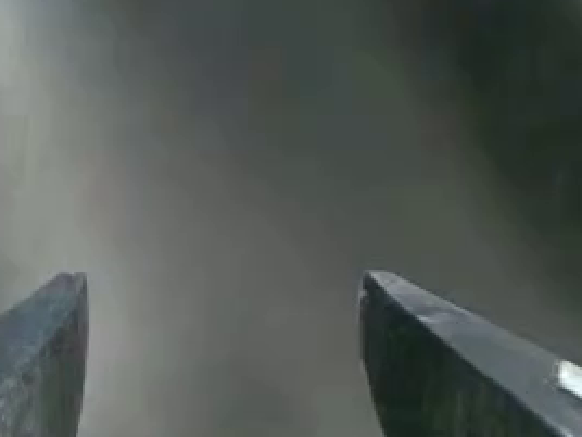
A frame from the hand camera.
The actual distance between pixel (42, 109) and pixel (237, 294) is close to thirteen centimetres.
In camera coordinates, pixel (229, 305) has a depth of thirty-three centimetres.
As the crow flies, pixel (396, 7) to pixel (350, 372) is nineteen centimetres.
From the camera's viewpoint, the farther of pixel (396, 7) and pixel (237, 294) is pixel (396, 7).
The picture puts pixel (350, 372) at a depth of thirty-two centimetres.
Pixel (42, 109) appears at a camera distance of thirty-four centimetres.
